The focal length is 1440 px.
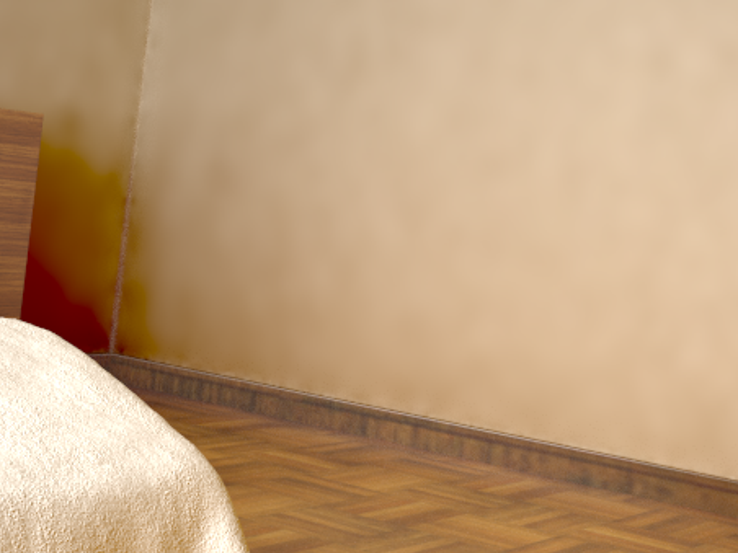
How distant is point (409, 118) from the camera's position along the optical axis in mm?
4530

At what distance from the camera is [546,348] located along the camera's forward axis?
422 cm

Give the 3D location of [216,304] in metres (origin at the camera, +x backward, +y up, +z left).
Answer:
(-5.01, -0.09, 0.52)

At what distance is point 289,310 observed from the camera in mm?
4812

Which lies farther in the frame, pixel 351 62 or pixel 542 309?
pixel 351 62

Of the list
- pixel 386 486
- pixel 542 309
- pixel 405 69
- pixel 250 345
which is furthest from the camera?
pixel 250 345

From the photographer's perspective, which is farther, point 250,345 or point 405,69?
point 250,345

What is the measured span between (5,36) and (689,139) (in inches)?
89.3

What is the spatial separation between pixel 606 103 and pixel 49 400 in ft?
7.99

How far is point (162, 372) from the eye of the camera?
5148 mm

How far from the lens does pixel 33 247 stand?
4.97m

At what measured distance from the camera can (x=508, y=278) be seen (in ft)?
14.1

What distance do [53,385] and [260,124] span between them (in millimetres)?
2889

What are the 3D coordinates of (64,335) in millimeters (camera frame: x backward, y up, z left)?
(-5129, -195, 1047)

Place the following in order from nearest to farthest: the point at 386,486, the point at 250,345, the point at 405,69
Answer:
the point at 386,486, the point at 405,69, the point at 250,345

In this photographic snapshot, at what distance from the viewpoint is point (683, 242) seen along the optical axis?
3.96 meters

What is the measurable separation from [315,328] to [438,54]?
0.98 metres

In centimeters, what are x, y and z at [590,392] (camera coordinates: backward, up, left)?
(-413, -33, -63)

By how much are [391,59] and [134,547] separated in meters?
2.88

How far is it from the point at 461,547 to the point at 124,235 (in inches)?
94.6

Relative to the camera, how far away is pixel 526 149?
4.27m

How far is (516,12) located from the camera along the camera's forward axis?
4295mm
